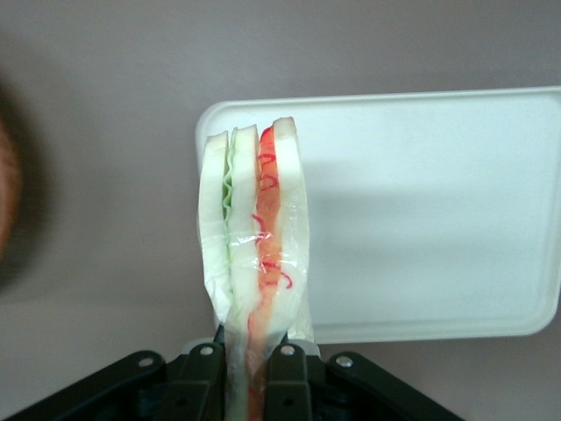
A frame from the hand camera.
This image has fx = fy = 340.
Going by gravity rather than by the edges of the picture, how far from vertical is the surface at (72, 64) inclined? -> 90 degrees
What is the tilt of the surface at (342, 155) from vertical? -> 89 degrees
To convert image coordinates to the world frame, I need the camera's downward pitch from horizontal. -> 77 degrees
